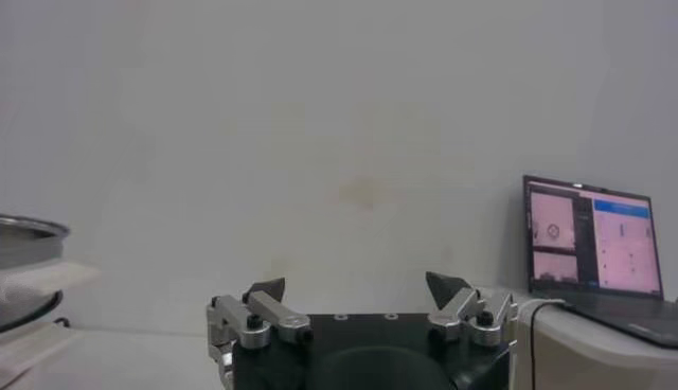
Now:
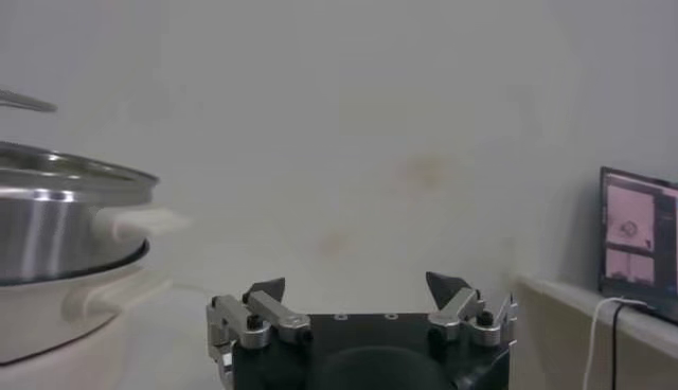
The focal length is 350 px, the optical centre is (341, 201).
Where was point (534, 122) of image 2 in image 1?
[459, 139]
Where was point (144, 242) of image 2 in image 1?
[56, 294]
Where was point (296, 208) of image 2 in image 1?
[236, 239]
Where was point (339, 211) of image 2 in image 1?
[279, 238]
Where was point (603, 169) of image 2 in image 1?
[525, 177]
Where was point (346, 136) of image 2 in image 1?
[281, 165]
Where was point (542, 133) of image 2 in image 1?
[468, 148]
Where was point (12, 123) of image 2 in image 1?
out of view
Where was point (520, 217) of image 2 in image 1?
[455, 229]
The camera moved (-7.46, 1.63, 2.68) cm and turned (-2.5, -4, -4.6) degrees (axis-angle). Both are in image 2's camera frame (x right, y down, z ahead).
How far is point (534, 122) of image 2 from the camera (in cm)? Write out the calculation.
Same point in image 1: (459, 139)
Lens distortion: small
Without the rotation = (459, 139) rotated by (2.5, 4, 4.6) degrees = (493, 132)
Disparity in x = 493 − 534 = -41 px
Pixels from centre = 493 − 341 = 152 px
Depth = (focal length × move right − pixels from centre × move ahead) ÷ disparity = (350 × (-7.46) − 152 × 2.68) ÷ (-41) = (-2611 − 407.36) ÷ (-41) = -3018.36 ÷ (-41) = 73.6 cm
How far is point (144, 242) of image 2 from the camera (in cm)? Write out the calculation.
Same point in image 1: (56, 294)
Lens distortion: small
Without the rotation = (56, 294) rotated by (2.5, 4, 4.6) degrees = (91, 253)
Disparity in x = 91 − 144 = -53 px
Pixels from centre = 91 − 341 = -250 px
Depth = (focal length × move right − pixels from centre × move ahead) ÷ disparity = (350 × (-7.46) − (-250) × 2.68) ÷ (-53) = (-2611 − (-670)) ÷ (-53) = -1941 ÷ (-53) = 36.6 cm
